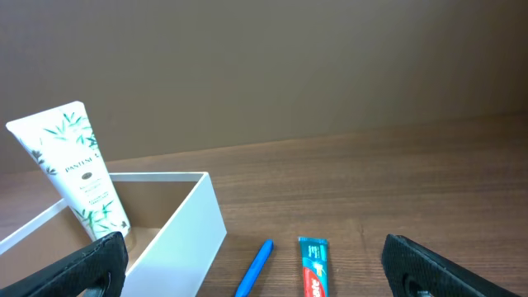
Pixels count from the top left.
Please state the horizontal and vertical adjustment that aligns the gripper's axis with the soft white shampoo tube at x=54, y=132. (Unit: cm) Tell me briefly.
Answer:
Shift 23.3 centimeters left and 3.6 centimeters down.
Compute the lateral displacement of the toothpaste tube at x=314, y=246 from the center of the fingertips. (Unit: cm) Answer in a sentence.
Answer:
The lateral offset of the toothpaste tube at x=314, y=246 from the gripper fingertips is 6.2 centimeters right.
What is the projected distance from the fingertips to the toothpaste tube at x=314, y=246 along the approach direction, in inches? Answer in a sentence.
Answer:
The approach-axis offset between the TCP and the toothpaste tube at x=314, y=246 is 6.6 inches.
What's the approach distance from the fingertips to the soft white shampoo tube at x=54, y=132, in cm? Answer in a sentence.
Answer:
Depth-wise, along the approach, the soft white shampoo tube at x=54, y=132 lies in front of the fingers by 20.2 centimeters.
